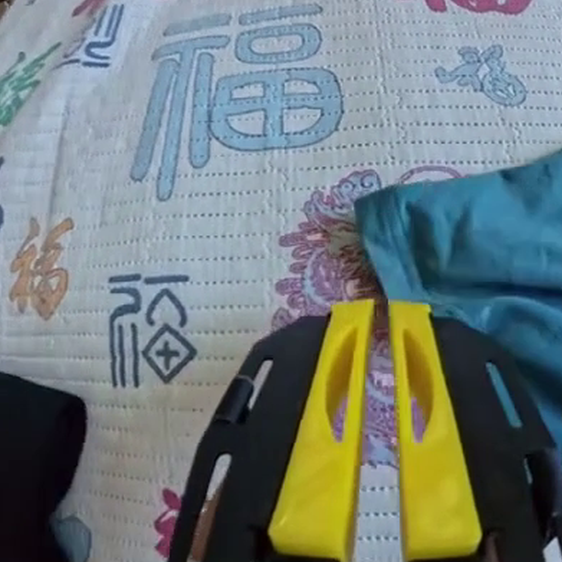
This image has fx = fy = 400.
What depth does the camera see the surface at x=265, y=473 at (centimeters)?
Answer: The camera is 7.3 cm from the surface at x=265, y=473.
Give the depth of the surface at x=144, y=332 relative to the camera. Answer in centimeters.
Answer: The camera is 22.9 cm from the surface at x=144, y=332.
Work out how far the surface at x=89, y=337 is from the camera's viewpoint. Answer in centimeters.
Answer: Depth: 23.7 cm.
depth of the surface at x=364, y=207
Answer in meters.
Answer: 0.200 m, roughly.
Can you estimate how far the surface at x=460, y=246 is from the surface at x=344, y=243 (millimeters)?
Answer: Estimated: 62 mm.
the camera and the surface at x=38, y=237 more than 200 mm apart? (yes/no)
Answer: yes
